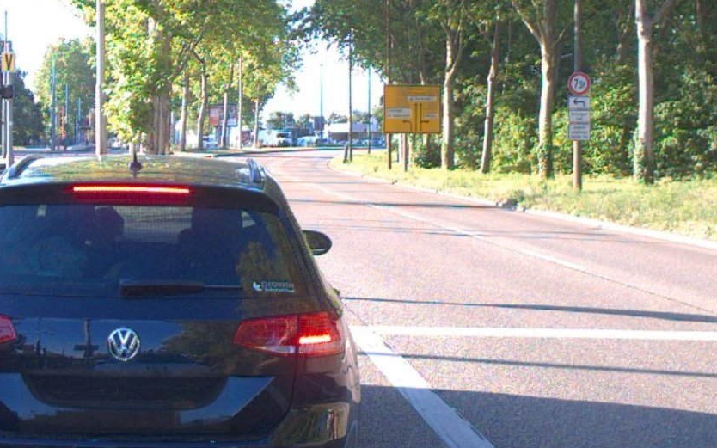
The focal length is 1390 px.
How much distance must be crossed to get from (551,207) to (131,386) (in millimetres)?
30922

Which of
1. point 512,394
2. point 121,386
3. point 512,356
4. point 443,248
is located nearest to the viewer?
point 121,386

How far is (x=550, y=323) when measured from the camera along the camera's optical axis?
41.7 feet

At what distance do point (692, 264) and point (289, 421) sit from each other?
15.8 m

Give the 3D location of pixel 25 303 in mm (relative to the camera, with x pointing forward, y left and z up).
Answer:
(4693, 1142, -265)

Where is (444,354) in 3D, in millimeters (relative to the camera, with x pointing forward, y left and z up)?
(10527, -627, -922)

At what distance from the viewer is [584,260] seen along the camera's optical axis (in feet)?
66.0

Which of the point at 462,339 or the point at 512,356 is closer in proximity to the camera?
the point at 512,356

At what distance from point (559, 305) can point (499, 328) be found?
210cm

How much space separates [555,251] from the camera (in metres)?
21.7

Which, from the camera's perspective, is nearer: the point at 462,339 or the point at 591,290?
the point at 462,339

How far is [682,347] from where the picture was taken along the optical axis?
445 inches

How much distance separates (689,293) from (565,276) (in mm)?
2012

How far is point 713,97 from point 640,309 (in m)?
40.3

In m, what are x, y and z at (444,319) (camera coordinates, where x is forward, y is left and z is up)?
(12.68, -0.75, -0.81)

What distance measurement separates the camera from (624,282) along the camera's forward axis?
16807mm

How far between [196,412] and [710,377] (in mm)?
5909

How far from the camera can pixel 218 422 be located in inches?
187

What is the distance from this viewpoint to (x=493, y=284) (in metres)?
16.1

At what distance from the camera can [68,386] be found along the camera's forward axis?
4.72 meters

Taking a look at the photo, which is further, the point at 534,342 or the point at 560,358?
the point at 534,342

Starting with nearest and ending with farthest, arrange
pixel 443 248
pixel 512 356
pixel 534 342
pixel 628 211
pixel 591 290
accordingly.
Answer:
pixel 512 356, pixel 534 342, pixel 591 290, pixel 443 248, pixel 628 211

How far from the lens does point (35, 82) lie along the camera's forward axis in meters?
27.1
